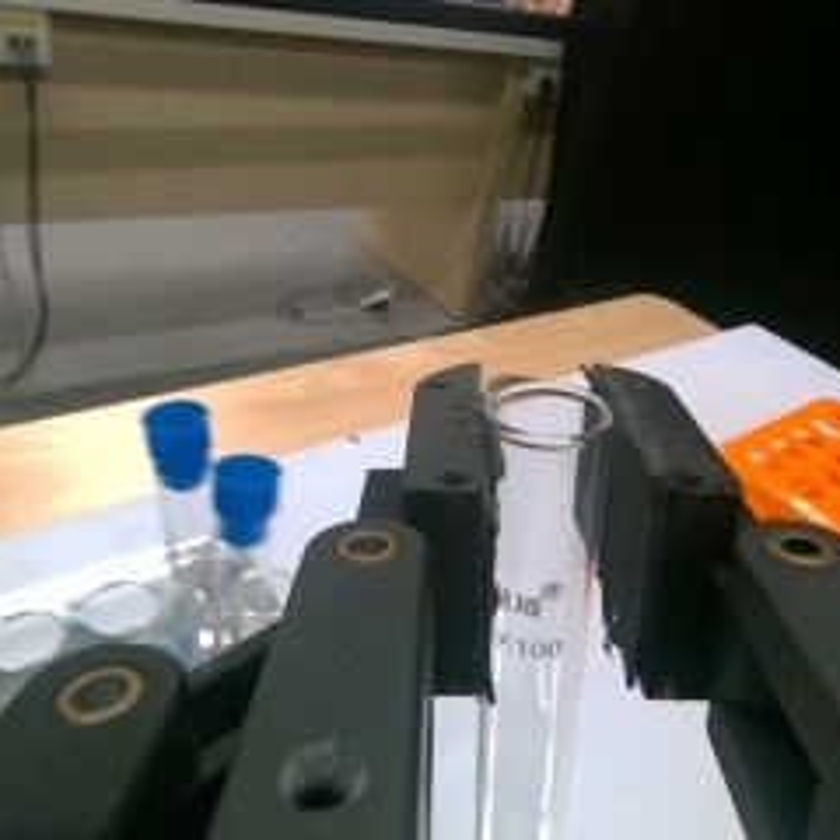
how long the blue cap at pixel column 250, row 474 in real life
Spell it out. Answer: two centimetres
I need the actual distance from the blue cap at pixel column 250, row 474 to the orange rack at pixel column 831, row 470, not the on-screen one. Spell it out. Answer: thirty-one centimetres
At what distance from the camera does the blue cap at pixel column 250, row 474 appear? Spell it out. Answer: eighteen centimetres
